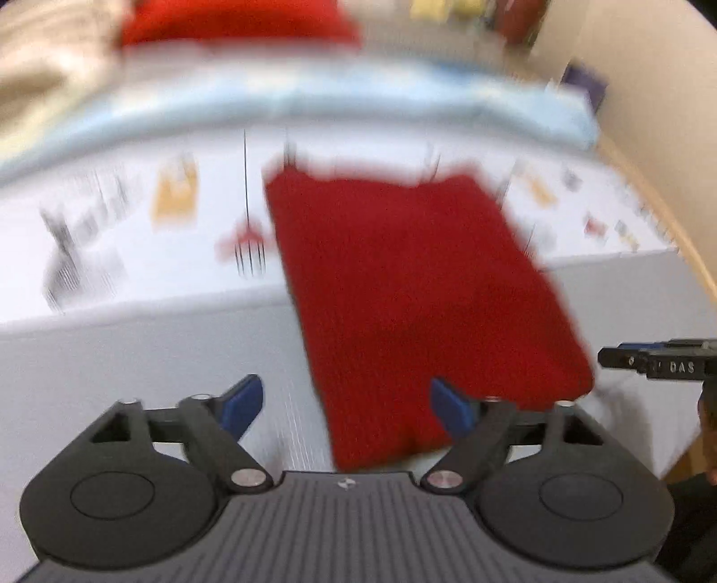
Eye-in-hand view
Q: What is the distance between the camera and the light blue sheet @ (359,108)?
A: 596 mm.
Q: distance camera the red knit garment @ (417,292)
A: 252 mm.
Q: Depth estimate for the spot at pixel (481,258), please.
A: 284 mm.
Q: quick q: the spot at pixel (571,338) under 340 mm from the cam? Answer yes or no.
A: Yes.
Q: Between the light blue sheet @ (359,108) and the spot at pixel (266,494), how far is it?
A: 687 mm.
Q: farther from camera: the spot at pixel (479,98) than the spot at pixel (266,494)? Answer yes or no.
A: Yes.
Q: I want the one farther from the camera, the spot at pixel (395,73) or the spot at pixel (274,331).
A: The spot at pixel (395,73).
